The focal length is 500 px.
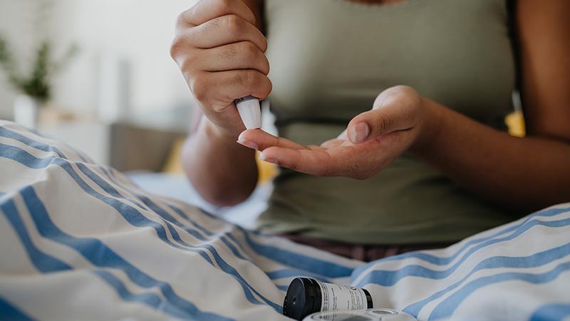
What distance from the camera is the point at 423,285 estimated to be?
0.43 metres

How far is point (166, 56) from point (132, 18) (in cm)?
35

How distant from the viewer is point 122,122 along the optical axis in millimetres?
2055

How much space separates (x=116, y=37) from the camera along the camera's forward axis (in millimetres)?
2840

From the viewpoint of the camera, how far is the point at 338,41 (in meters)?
0.73

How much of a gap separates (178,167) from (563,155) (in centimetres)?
168

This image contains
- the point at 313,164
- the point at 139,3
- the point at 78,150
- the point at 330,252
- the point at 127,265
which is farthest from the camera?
the point at 139,3

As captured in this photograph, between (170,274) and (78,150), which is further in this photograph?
(78,150)

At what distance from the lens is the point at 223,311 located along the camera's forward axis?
0.35 meters

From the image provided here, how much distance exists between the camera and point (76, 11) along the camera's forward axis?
9.87 ft

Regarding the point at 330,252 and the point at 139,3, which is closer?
the point at 330,252

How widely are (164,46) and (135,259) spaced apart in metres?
2.42

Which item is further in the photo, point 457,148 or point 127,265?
point 457,148

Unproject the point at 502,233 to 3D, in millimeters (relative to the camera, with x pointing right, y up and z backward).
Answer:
(211, -71, -481)

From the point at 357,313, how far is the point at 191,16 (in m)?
0.31

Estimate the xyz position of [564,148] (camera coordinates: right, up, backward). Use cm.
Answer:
(38, 2, -68)

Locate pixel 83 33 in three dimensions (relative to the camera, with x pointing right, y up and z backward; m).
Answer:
(-1.21, 0.76, -2.97)

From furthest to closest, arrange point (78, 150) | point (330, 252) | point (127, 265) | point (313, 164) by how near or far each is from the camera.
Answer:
1. point (330, 252)
2. point (78, 150)
3. point (313, 164)
4. point (127, 265)

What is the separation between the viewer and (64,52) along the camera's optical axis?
3000mm

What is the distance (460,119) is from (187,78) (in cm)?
35

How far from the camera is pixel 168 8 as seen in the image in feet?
8.36

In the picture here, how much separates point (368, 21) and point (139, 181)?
1.01 metres

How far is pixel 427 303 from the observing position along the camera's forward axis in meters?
0.38
